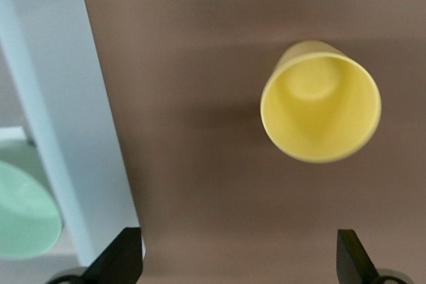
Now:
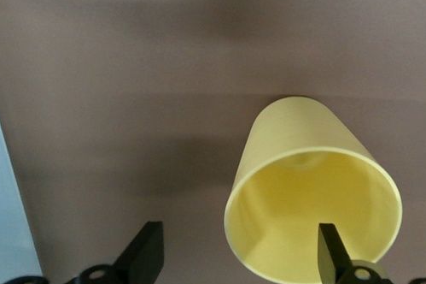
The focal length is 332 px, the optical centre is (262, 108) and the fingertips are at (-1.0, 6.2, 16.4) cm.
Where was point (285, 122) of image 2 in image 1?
[297, 49]
